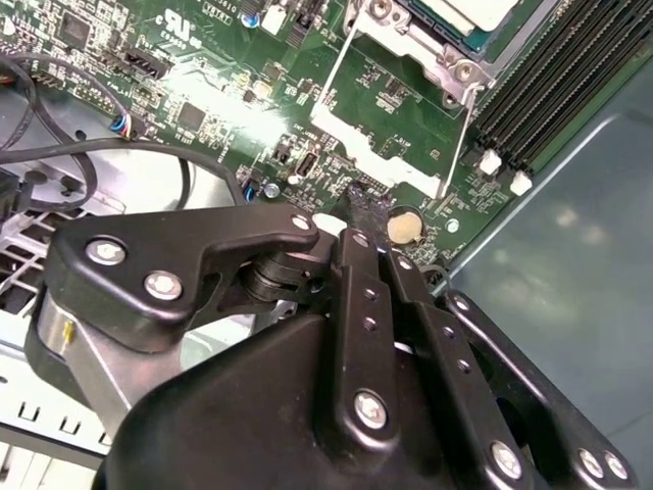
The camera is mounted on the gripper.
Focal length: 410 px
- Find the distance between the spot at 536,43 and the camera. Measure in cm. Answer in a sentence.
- The spot at 536,43 lies at roughly 17.4 centimeters from the camera.
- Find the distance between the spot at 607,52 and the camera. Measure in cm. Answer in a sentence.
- The spot at 607,52 lies at roughly 17.6 centimeters from the camera.
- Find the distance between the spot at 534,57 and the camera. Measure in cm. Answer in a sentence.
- The spot at 534,57 lies at roughly 17.7 centimeters from the camera.
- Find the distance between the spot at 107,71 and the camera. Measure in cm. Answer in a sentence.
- The spot at 107,71 lies at roughly 18.4 centimeters from the camera.
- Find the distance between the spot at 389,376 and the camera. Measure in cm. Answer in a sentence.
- The spot at 389,376 lies at roughly 7.1 centimeters from the camera.
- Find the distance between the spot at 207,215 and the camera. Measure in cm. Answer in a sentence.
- The spot at 207,215 lies at roughly 9.6 centimeters from the camera.
